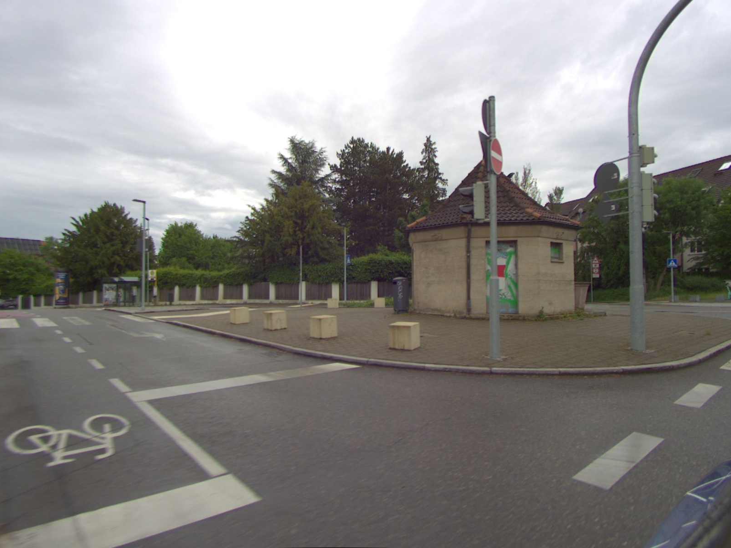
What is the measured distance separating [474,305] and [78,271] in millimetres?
46972

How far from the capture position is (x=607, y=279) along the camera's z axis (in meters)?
47.4

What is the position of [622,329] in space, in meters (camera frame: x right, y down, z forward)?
(5.87, 1.23, 10.83)

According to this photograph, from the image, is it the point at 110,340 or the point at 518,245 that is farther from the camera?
the point at 518,245

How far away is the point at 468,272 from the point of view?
12.8 metres

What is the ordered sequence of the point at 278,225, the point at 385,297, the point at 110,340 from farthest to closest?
the point at 278,225
the point at 385,297
the point at 110,340

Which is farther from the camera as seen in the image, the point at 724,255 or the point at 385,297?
the point at 724,255

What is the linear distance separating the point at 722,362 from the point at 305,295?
2707cm

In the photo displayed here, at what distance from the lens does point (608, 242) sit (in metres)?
48.5

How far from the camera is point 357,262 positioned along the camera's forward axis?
32569 millimetres

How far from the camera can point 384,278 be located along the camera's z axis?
34180mm

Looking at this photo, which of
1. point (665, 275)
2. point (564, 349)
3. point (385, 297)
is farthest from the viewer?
point (665, 275)

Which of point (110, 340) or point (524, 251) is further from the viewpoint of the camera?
point (524, 251)

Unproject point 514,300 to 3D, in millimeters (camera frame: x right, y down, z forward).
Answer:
(4110, 691, 12856)

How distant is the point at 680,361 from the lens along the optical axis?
752 cm

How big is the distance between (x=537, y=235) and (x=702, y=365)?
5602 millimetres

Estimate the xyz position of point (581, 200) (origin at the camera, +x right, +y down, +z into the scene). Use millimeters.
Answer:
(33559, -11016, 72905)

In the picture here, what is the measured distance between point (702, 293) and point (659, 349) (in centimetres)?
3111

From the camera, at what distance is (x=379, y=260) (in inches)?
1290

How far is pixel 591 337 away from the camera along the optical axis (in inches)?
380

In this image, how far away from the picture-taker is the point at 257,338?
1018 cm

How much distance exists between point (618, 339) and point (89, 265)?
48.7 meters

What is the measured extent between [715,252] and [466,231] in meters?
43.7
